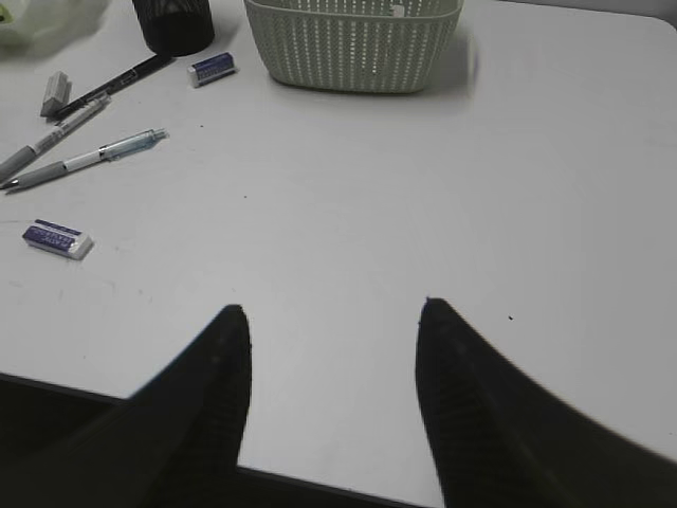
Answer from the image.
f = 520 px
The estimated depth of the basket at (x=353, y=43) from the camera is 48 cm.
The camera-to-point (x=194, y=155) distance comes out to 48 cm.
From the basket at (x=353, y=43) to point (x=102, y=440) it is 46 cm.
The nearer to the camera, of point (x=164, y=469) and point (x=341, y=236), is point (x=164, y=469).
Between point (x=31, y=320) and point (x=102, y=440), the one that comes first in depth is point (x=102, y=440).
